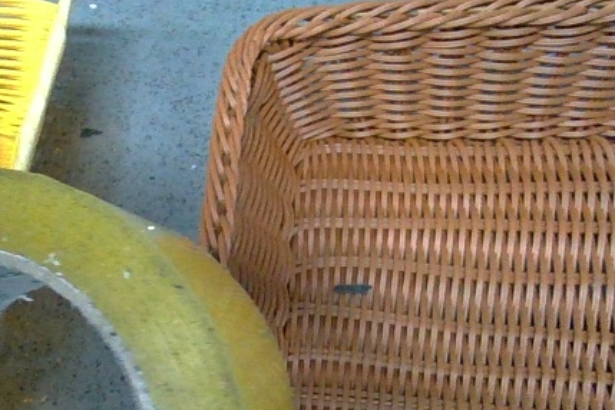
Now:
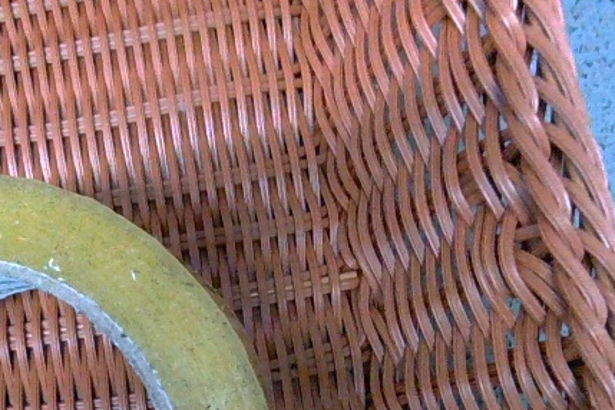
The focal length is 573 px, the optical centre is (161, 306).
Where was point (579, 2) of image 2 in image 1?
out of view
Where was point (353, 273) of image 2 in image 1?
out of view
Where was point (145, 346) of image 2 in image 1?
moved
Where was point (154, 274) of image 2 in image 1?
moved
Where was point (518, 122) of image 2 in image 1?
out of view
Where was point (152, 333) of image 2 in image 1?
moved
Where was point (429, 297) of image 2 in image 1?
out of view
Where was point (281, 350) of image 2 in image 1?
out of view
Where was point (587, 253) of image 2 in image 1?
out of view
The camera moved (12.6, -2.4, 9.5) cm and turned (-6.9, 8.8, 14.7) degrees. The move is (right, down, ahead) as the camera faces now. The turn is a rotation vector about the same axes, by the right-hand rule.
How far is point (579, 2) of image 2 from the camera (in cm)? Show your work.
Match in image 1: out of view, so can't triangulate
Depth ≈ 18.0 cm
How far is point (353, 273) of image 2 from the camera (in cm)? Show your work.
Match in image 1: out of view, so can't triangulate
Depth ≈ 16.1 cm
